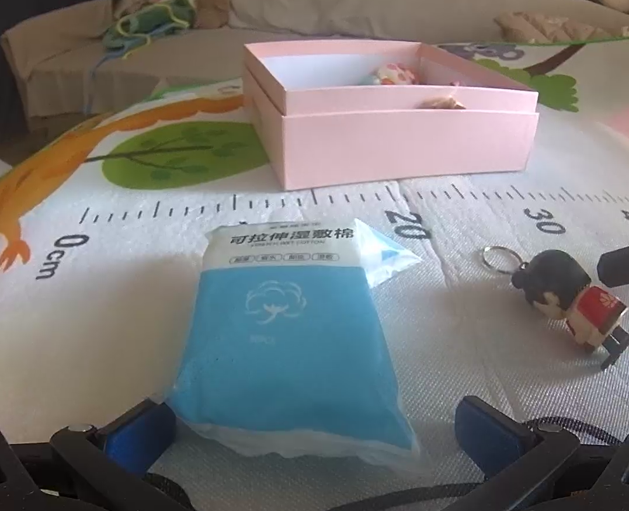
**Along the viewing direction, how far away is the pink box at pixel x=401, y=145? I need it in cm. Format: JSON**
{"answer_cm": 28.2}

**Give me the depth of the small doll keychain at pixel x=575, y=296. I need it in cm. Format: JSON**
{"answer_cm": 17.3}

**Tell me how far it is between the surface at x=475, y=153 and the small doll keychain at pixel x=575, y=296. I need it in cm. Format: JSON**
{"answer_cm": 15.8}

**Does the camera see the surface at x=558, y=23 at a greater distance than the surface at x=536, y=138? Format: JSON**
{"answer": true}

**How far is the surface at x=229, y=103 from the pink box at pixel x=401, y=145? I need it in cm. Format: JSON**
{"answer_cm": 23.3}

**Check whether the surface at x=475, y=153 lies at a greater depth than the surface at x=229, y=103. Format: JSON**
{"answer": false}

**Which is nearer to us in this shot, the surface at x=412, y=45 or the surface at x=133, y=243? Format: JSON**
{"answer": "surface at x=133, y=243"}

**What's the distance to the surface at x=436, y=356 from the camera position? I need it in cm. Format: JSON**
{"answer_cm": 17.3}

